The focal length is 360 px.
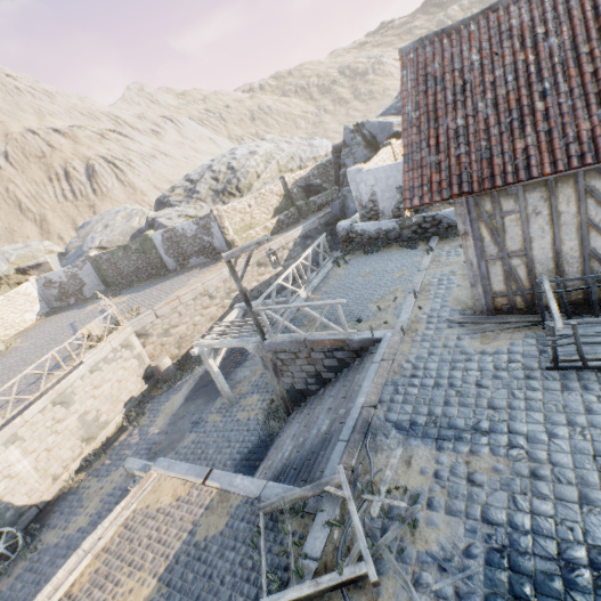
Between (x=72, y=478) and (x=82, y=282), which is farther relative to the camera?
(x=82, y=282)

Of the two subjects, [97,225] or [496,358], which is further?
[97,225]

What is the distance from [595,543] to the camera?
13.7 ft

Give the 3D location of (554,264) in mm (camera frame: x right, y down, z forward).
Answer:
(4979, -725, 7338)

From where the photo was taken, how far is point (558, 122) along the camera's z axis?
261 inches

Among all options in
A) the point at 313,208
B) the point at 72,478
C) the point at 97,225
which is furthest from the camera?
the point at 97,225

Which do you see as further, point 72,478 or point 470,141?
point 72,478

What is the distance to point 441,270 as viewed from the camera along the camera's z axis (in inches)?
447

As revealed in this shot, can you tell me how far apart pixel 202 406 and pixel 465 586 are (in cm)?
1287

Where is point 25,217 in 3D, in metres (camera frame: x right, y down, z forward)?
(-38.10, -11.56, 49.11)

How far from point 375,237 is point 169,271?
16578mm

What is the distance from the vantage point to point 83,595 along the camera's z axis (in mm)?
5796

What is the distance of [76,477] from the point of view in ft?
46.6

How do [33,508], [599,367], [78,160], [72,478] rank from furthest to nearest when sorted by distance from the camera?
[78,160], [72,478], [33,508], [599,367]

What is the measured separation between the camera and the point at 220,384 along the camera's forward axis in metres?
14.3

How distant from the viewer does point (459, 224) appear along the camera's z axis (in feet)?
25.2

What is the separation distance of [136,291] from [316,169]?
52.5 feet

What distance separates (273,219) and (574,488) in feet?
74.8

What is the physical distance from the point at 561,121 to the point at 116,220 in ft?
107

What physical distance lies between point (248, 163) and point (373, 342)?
2681cm

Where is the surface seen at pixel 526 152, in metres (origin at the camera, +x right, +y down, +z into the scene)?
(4.11, -2.72, 6.79)

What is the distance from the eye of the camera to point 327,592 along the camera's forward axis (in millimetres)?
4581

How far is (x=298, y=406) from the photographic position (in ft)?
40.7
